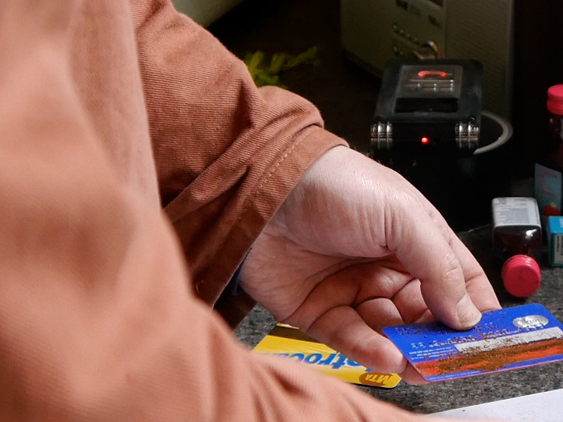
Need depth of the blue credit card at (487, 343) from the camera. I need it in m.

I'd say 0.692 m.

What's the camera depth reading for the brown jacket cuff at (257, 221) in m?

Close to 0.663 m.

